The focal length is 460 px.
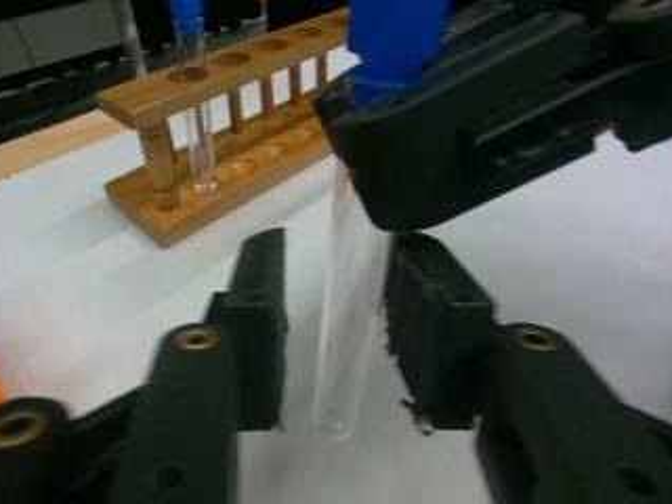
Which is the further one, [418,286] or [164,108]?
[164,108]

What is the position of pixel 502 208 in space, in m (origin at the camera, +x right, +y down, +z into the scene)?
(0.106, -0.028, 0.302)

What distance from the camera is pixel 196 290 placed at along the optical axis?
0.787 feet

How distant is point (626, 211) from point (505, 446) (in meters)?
0.289

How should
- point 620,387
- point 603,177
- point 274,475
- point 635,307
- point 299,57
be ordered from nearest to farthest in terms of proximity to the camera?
point 274,475 → point 620,387 → point 635,307 → point 299,57 → point 603,177

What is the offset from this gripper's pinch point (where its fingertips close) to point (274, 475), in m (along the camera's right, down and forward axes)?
(-0.024, 0.078, 0.059)

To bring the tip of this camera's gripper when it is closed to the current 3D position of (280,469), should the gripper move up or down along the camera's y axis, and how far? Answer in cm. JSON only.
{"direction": "down", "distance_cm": 7.7}

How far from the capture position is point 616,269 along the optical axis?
266 millimetres

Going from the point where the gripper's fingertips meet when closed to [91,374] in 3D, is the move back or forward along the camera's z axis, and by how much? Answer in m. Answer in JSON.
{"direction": "forward", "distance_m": 0.086}

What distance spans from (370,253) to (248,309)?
34 mm

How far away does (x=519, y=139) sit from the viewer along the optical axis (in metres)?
0.075

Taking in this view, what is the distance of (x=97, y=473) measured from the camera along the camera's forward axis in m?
0.060

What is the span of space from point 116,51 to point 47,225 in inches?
81.77

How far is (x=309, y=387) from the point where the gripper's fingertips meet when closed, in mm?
102

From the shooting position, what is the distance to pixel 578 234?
0.287 metres

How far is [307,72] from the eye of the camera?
0.458 meters

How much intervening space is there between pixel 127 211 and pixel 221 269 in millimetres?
78

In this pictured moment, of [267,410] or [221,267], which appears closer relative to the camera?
[267,410]

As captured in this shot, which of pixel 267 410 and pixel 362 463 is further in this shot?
pixel 362 463

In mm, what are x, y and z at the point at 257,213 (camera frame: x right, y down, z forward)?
(-51, -25, 290)

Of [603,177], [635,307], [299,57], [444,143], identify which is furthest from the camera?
[603,177]

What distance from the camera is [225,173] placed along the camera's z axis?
11.60 inches

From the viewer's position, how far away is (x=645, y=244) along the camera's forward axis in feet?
0.927

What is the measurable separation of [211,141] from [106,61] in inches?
83.31

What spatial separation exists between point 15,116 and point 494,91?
2.051m

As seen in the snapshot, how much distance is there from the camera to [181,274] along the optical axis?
0.813ft

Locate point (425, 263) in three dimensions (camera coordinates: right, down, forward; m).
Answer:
(0.017, 0.002, 0.089)
